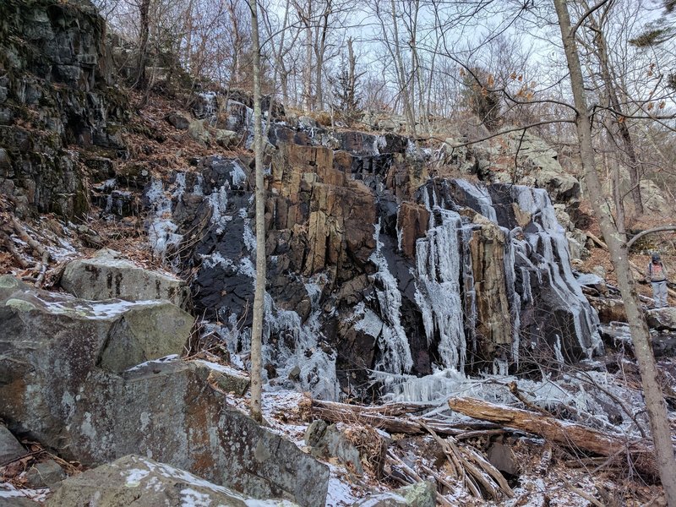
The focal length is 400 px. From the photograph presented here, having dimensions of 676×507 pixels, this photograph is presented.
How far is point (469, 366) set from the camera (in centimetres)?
1019

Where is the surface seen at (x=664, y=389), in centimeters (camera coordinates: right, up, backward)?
(547, -227, -677)

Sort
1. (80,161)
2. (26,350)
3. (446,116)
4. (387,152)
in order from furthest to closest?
(446,116)
(387,152)
(80,161)
(26,350)

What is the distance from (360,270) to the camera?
1040 centimetres

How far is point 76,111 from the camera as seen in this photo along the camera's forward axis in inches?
391

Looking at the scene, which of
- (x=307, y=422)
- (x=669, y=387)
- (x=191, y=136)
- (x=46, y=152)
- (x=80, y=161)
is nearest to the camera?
(x=307, y=422)

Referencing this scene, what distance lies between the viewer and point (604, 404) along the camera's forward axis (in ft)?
27.6

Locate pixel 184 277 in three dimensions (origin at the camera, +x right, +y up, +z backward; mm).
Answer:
(-3226, -507, -8508)

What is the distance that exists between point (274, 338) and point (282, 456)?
5332 mm

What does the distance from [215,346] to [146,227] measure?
157 inches

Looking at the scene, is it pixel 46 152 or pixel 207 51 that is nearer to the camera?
pixel 46 152

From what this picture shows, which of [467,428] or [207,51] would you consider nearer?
[467,428]

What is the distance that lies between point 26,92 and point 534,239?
14.1 metres

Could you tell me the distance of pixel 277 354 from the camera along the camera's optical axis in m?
8.31

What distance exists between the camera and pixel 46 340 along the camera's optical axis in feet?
8.82

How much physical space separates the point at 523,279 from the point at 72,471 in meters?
11.5

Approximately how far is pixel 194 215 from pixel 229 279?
6.89 feet

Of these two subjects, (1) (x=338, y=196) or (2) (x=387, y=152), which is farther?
(2) (x=387, y=152)

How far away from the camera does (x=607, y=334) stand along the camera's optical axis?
11.2 metres

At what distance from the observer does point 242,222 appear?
391 inches

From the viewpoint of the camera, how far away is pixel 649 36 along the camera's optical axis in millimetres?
5715

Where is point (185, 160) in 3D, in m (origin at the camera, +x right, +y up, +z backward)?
(-4.37, 2.65, -11.58)

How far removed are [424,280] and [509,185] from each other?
6803 mm
